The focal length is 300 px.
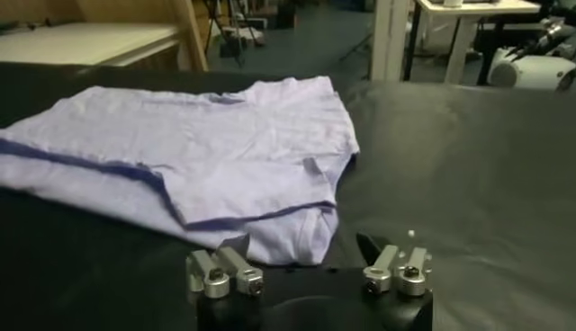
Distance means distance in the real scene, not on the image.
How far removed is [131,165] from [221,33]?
4.028 m

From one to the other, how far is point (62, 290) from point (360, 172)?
0.999 feet

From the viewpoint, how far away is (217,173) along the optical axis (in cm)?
32.3

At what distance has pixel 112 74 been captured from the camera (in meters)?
0.694

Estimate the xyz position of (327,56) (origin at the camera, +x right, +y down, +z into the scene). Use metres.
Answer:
(0.439, -1.325, 3.437)

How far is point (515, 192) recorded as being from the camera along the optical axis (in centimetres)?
30.0

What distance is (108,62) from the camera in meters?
0.911

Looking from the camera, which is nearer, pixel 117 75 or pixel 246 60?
pixel 117 75

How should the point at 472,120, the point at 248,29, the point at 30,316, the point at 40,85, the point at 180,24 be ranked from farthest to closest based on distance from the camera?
the point at 248,29
the point at 180,24
the point at 40,85
the point at 472,120
the point at 30,316

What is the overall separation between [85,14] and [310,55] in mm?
2441

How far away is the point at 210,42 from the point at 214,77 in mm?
3871

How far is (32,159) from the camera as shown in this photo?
1.262 ft

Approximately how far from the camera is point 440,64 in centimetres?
295.1

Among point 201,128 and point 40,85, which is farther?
point 40,85

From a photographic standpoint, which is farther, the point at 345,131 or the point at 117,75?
the point at 117,75

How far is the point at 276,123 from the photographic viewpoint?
1.441ft

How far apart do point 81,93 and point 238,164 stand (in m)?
0.446

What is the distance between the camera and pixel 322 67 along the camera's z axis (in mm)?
3121

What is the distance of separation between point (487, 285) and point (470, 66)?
3.296 metres

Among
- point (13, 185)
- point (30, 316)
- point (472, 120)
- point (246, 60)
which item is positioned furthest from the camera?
point (246, 60)

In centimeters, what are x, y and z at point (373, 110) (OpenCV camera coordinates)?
(13.3, -9.5, 46.6)

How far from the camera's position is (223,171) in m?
0.325

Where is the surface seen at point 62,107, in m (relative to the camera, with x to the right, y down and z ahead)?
(-0.407, -0.113, 0.527)
